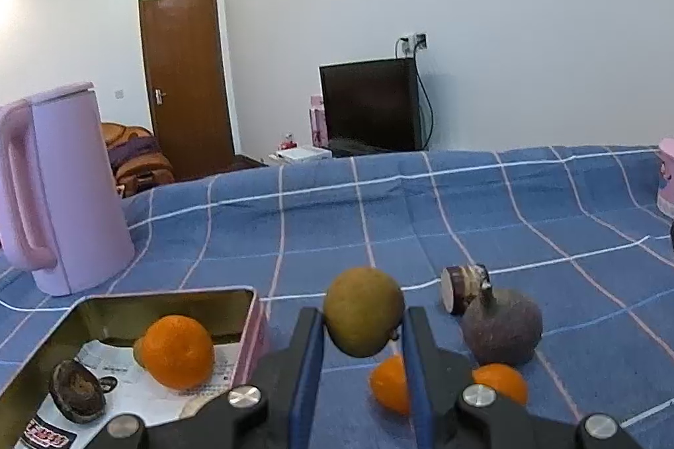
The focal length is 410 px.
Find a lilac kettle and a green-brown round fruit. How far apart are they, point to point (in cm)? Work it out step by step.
Lilac kettle: at (59, 211), depth ≈ 32.5 cm
Green-brown round fruit: at (364, 303), depth ≈ 11.4 cm
Difference across the image ≈ 30.6 cm
Depth difference = 32.5 - 11.4 = 21.1 cm
Straight-line distance = √(difference across the image² + depth difference²) = √(30.6² + 21.1²) = 37.2 cm
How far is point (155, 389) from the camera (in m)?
0.221
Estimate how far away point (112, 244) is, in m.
0.386
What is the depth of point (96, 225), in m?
0.364
